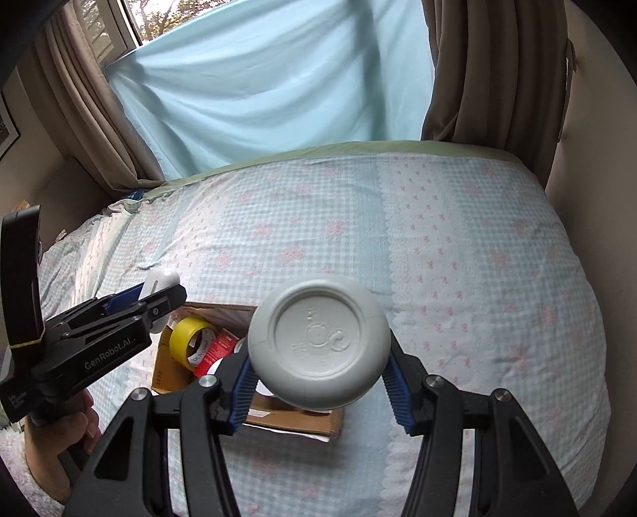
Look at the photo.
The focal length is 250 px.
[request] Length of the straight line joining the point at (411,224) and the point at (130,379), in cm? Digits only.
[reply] 75.9
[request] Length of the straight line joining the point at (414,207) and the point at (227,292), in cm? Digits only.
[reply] 45.0
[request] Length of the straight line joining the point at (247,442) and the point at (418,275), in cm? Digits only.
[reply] 42.6
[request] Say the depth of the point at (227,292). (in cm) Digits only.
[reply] 49.5
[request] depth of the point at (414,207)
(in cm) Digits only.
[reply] 49.9
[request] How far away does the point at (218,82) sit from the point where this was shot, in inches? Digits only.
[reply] 26.3
